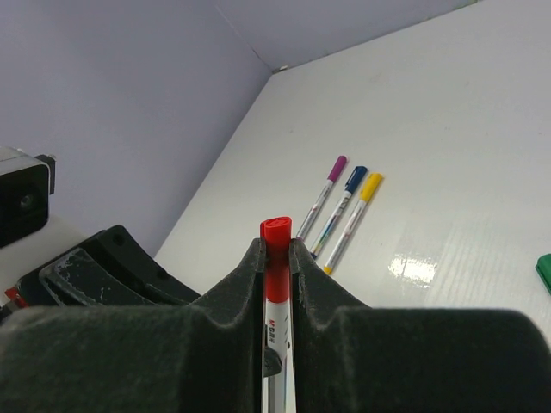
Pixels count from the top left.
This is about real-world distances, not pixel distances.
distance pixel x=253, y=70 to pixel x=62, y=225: 79.3 cm
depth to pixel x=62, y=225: 18.7 cm
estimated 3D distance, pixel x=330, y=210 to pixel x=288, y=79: 46.0 cm
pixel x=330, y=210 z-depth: 45.0 cm
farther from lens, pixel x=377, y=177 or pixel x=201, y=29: pixel x=201, y=29
